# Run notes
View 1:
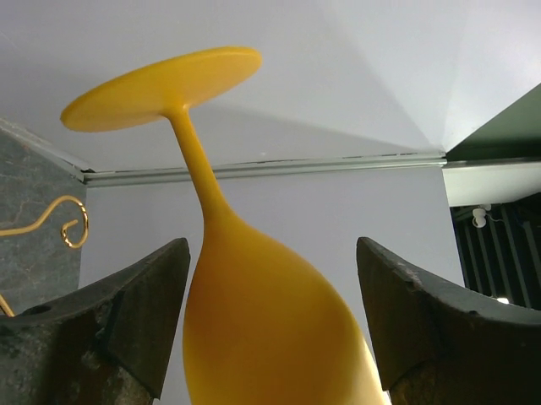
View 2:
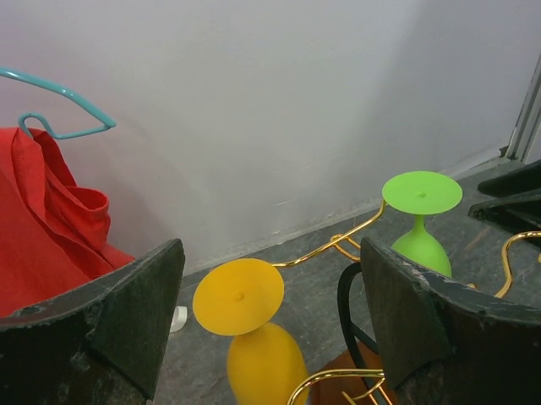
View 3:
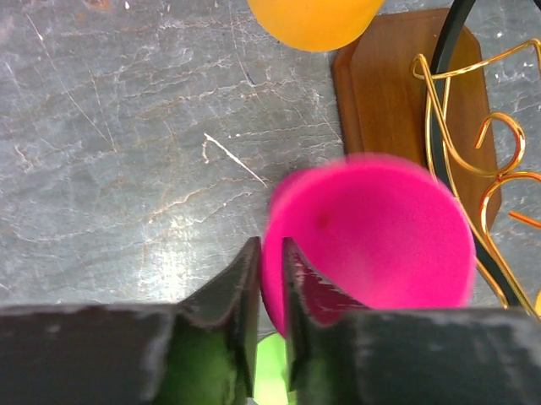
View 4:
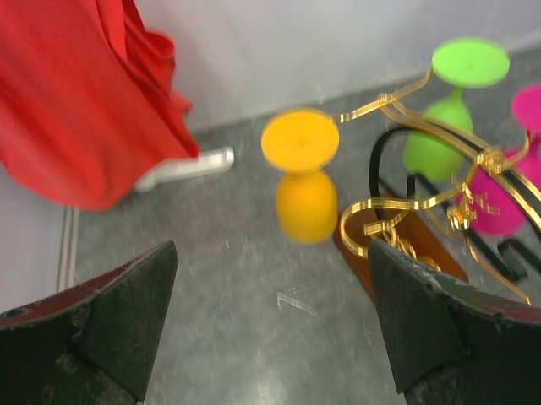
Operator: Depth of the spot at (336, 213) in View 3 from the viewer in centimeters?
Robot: The camera is 16.4 cm from the spot at (336, 213) in View 3.
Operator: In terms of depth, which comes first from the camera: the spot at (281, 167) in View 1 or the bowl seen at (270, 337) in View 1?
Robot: That would be the bowl seen at (270, 337) in View 1.
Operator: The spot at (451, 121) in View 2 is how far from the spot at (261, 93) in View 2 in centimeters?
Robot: Around 41.1 cm.
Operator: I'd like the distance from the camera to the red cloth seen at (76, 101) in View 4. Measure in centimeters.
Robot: That's 40.8 cm.
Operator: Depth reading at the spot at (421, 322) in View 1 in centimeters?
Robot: Approximately 8.1 cm.
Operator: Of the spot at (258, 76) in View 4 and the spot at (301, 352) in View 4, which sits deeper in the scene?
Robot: The farther one is the spot at (258, 76) in View 4.
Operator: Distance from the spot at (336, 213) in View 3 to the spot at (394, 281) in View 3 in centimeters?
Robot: That's roughly 4.1 cm.
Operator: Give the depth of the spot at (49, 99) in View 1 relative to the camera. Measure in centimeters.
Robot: The depth is 49.6 cm.
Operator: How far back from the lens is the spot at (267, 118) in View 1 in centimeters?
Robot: Maybe 61.9 cm.
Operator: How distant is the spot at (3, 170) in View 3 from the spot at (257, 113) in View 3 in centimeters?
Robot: Approximately 21.1 cm.
